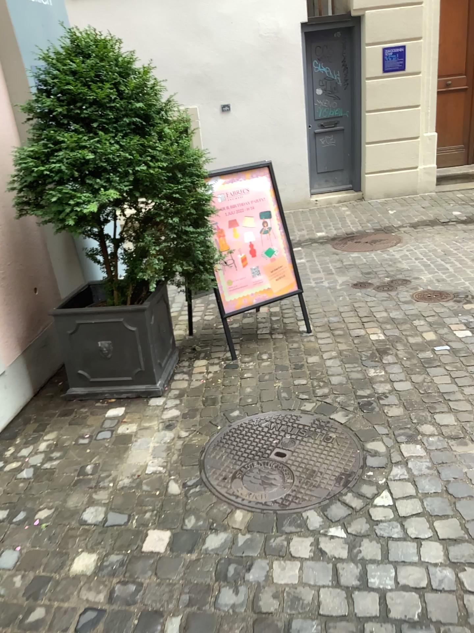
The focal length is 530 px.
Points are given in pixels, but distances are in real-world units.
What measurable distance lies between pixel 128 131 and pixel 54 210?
54 centimetres

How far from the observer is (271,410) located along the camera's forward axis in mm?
2695

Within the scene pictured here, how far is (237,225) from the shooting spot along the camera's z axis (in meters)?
3.33

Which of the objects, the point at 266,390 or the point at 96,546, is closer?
the point at 96,546

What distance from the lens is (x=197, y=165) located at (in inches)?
111

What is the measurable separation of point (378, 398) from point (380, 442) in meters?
0.38

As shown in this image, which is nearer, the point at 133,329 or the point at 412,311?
the point at 133,329

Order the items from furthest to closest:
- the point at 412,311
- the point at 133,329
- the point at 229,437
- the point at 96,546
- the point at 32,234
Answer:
1. the point at 412,311
2. the point at 32,234
3. the point at 133,329
4. the point at 229,437
5. the point at 96,546

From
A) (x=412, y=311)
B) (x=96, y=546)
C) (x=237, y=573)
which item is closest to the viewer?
(x=237, y=573)

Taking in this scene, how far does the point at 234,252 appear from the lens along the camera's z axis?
10.9 feet

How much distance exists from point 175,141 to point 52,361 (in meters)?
1.56

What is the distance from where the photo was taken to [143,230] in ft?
9.75

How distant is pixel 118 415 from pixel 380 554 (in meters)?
1.53

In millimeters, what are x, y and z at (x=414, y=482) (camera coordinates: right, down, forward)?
(702, 676, 2066)

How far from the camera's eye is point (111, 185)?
2498 mm

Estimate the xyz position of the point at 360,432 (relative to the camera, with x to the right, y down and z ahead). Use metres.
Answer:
(0.57, 0.57, 2.42)

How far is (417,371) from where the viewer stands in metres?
2.87

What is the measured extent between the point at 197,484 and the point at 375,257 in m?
3.37

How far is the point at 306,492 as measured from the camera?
210 centimetres

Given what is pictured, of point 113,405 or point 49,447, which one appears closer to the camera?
point 49,447

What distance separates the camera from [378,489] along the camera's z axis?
2.06m

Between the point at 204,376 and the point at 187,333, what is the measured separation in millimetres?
621

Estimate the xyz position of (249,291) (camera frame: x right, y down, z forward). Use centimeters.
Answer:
(8, -11, 331)
